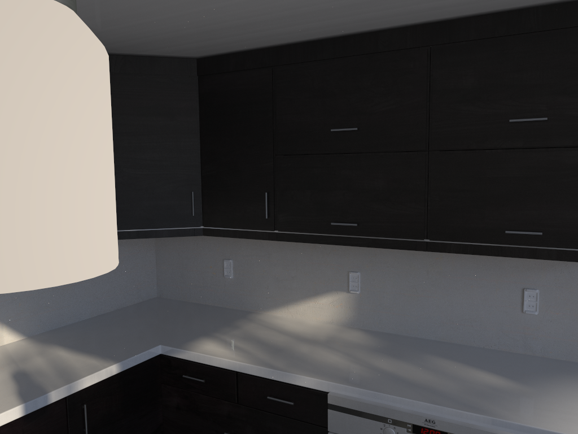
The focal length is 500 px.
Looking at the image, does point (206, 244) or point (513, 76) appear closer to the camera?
point (513, 76)

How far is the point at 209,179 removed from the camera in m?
2.57

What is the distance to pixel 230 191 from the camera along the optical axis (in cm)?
251

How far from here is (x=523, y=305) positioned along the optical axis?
7.22ft

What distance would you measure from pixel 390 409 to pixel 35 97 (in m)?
1.82

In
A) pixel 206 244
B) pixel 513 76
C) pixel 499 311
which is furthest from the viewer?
pixel 206 244

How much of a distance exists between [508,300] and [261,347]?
114 centimetres

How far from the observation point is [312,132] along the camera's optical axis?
225 centimetres

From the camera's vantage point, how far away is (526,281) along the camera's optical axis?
2.19 m

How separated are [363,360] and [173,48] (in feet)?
5.49

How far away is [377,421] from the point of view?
1.84 meters

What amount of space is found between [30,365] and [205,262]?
1156 millimetres

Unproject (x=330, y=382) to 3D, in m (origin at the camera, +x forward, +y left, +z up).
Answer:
(1.95, -0.16, -0.62)

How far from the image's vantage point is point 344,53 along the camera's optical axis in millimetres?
2142

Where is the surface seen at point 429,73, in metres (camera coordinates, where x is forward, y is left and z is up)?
(1.98, -0.56, 0.60)

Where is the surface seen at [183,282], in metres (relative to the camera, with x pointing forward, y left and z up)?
(3.17, 0.67, -0.36)

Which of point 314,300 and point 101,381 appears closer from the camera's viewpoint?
point 101,381

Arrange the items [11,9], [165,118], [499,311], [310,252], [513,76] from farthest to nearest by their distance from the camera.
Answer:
[310,252], [165,118], [499,311], [513,76], [11,9]

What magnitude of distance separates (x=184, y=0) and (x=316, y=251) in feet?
4.69

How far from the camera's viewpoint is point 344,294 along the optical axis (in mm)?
2625

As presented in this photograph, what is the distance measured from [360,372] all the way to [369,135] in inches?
38.8

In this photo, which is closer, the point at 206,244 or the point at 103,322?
the point at 103,322

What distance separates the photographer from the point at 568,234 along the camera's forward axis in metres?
1.80
